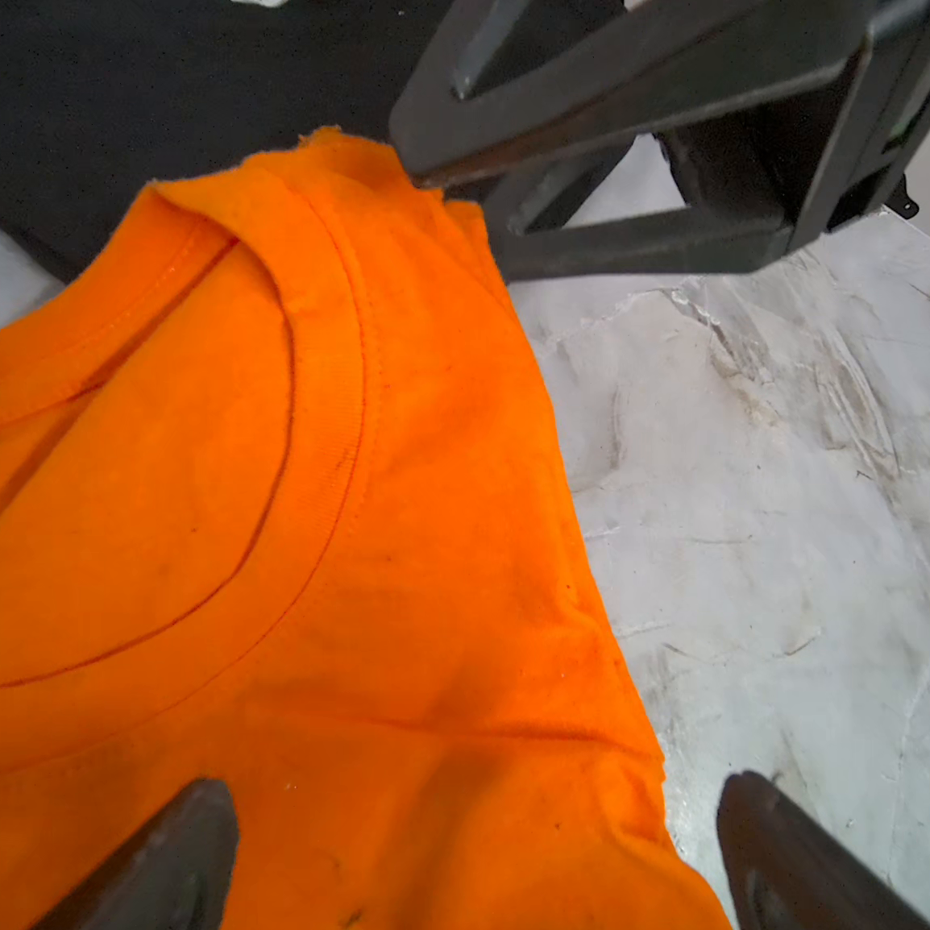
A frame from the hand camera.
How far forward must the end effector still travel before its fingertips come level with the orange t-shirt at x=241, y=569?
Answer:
Approximately 3.9 cm.
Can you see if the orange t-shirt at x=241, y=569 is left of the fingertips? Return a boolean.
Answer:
True
